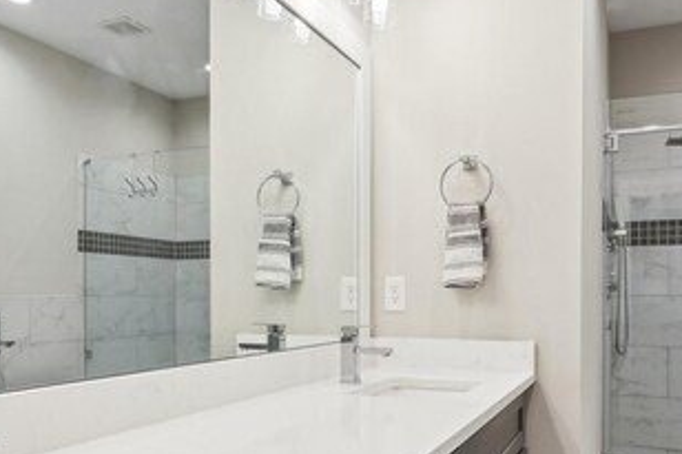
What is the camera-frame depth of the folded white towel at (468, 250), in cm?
226.0
